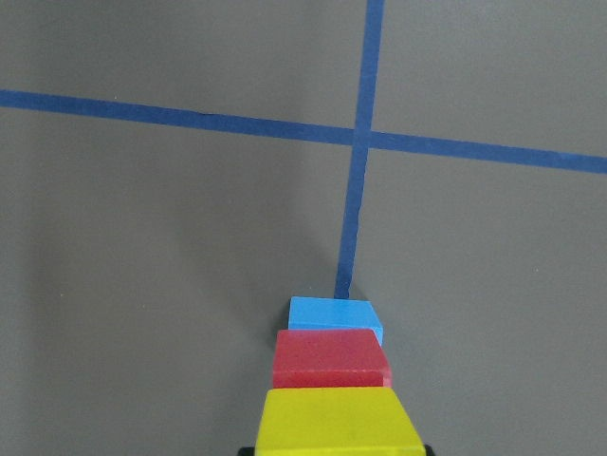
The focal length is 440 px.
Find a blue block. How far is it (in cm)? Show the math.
Position in the image: (310, 313)
Opposite edges: (290, 308), (380, 323)
Apparent span = √((380 − 290)² + (323 − 308)²) = 91 px
Actual span ≈ 5.2 cm
Depth = focal length × actual span / apparent span = 440 × 5.2 / 91 = 25.1 cm
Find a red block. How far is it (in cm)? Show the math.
Position in the image: (313, 358)
Opposite edges: (274, 359), (385, 357)
Apparent span = √((385 − 274)² + (359 − 357)²) = 111 px
Actual span ≈ 4.9 cm
Depth = focal length × actual span / apparent span = 440 × 4.9 / 111 = 19.4 cm
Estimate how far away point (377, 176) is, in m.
0.27
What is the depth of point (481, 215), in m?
0.27
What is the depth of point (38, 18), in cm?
25.5
